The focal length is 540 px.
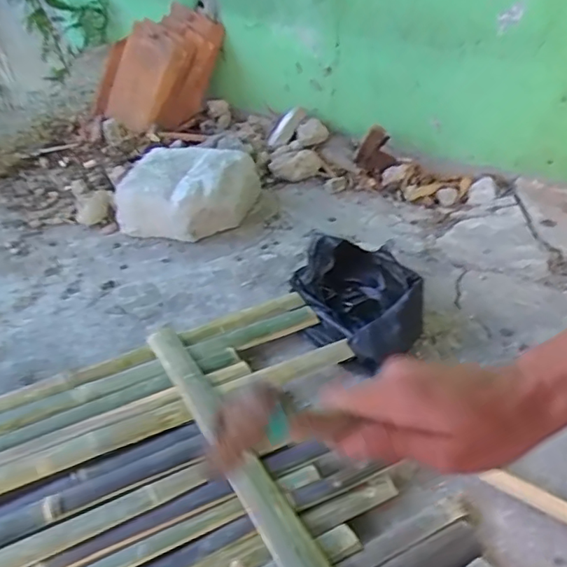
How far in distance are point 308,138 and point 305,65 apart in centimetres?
18.2

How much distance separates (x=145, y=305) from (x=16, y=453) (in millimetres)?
325

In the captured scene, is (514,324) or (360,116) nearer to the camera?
(514,324)

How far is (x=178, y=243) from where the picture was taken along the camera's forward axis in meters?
1.023

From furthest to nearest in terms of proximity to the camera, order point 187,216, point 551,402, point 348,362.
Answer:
point 187,216, point 348,362, point 551,402

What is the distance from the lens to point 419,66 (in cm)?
101.2

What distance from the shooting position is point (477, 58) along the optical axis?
947mm

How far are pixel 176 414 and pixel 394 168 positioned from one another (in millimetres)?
725

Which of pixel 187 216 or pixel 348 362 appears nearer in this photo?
pixel 348 362

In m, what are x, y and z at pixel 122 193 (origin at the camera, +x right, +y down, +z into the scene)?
(-0.304, -0.170, 1.014)

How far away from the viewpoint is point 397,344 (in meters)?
0.662

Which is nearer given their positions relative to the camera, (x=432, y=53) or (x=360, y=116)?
(x=432, y=53)

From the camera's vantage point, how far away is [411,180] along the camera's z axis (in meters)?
1.084

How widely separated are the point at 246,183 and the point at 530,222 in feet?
1.671

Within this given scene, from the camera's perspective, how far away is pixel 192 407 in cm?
60.7

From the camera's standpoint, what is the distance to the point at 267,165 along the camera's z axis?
1197 millimetres

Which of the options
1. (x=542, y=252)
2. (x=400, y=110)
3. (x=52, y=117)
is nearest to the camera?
(x=542, y=252)

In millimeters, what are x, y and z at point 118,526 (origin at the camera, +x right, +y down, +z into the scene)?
(-152, 223, 494)

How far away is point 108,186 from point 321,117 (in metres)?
0.511

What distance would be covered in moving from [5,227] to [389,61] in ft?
2.857

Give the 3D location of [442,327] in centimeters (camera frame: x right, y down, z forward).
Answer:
(21.2, 5.9, 71.8)

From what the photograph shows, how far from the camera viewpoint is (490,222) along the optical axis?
0.937m

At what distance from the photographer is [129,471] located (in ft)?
1.796
